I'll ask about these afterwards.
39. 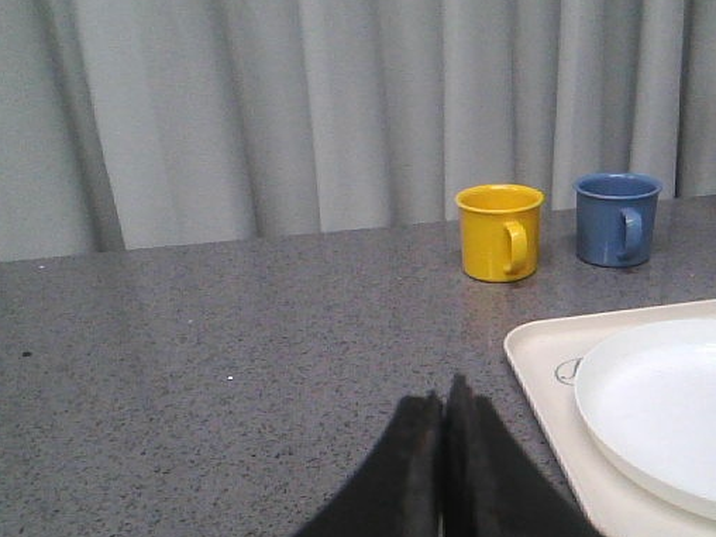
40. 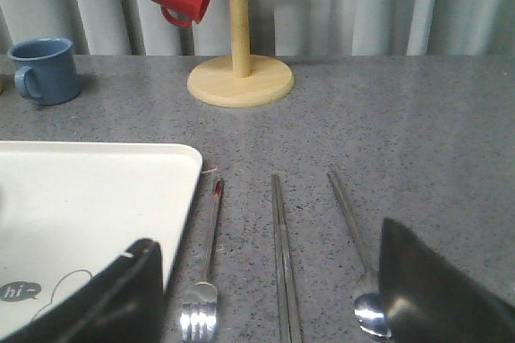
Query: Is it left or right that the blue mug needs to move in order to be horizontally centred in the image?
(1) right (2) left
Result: (1) right
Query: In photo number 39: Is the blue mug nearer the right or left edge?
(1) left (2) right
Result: (2) right
